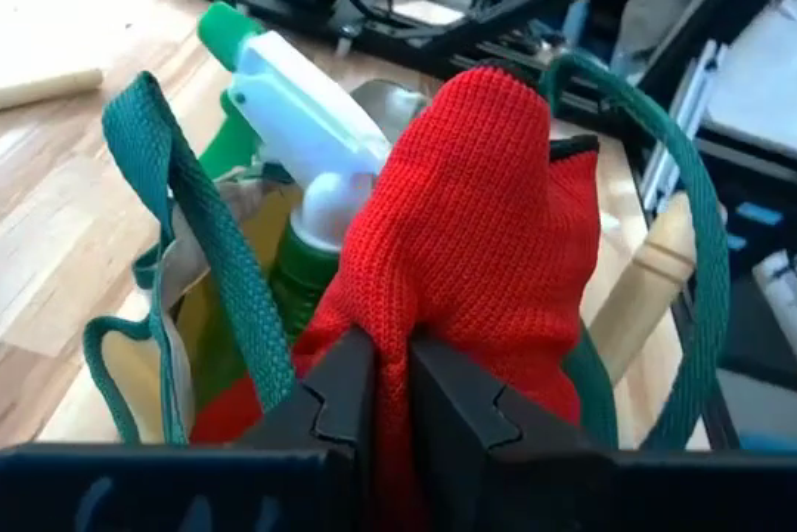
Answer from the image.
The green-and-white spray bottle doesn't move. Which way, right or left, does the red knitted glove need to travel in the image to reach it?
left

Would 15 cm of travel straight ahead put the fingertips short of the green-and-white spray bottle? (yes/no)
no

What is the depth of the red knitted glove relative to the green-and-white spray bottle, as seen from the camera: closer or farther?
closer

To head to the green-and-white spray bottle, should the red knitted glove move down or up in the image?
up

